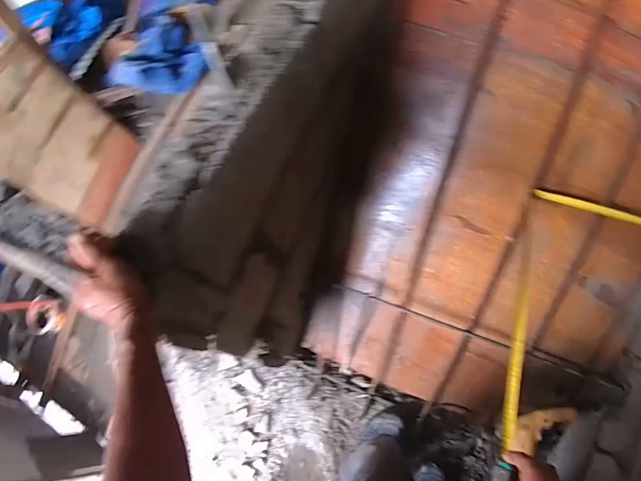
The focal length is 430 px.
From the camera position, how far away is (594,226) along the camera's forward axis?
81.8 cm

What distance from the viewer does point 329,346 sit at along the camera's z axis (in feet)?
4.165

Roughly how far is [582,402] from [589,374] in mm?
90

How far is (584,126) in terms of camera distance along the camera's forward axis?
78.0 cm

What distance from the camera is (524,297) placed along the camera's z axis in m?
0.723

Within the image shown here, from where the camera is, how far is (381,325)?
1.123 meters

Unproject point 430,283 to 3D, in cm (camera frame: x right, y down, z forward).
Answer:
(27.6, 10.5, 105.8)

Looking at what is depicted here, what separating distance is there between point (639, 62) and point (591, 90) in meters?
0.135

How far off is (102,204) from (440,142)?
6.786 feet

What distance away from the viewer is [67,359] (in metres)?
2.117

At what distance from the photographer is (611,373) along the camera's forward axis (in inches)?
35.00

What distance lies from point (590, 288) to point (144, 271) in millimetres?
943

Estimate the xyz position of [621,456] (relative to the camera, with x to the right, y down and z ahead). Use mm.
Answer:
(646, 455, 681)

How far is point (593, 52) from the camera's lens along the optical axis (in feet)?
2.346

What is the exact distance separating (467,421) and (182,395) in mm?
1311

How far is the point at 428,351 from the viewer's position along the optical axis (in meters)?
1.109

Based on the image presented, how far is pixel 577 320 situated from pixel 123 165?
228.5 centimetres

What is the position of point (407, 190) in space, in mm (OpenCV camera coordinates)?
(203, -122, 1018)
